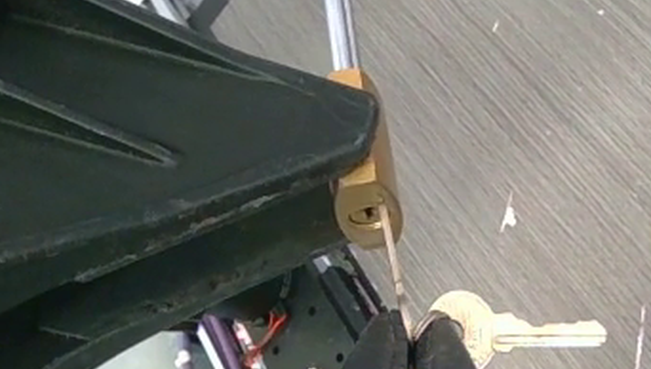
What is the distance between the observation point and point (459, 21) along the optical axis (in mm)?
526

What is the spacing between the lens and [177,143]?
0.496 feet

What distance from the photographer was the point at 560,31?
474 millimetres

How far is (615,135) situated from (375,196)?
1.052 feet

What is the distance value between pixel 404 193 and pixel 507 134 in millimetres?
80

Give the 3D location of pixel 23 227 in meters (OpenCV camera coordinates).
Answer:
(-0.050, 0.007, 0.145)

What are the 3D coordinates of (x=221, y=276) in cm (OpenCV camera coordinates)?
(-2.1, 1.9, 17.3)

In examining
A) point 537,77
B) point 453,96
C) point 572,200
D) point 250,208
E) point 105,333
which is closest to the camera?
point 250,208

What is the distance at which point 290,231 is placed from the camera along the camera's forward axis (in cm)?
16.8

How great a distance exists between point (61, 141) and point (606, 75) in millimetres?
362

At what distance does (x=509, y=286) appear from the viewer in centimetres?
46.1

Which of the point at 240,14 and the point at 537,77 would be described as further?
the point at 240,14

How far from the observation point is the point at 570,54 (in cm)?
46.7

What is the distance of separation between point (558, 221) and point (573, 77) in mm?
84

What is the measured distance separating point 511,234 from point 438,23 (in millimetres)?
154

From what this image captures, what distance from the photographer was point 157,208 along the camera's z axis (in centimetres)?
14.2

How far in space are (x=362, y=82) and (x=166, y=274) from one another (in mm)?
55

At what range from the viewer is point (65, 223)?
0.145 meters

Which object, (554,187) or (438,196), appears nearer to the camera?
(554,187)

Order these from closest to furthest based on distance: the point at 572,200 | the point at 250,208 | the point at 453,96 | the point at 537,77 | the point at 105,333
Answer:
the point at 250,208, the point at 105,333, the point at 572,200, the point at 537,77, the point at 453,96

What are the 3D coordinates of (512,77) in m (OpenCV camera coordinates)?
(0.113, -0.064, 0.489)

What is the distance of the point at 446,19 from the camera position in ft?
1.751
